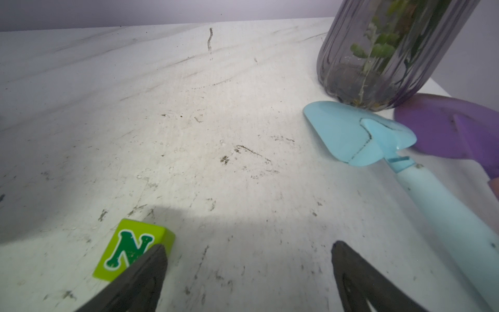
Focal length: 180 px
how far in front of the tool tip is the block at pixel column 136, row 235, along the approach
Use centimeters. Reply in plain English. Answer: Measured along the approach axis, the fingertips are short of the block at pixel column 136, row 235 by 0.7 centimeters.
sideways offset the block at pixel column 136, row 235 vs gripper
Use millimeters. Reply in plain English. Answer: In the left-right direction, the block at pixel column 136, row 235 is displaced from the claw by 64 millimeters to the left.
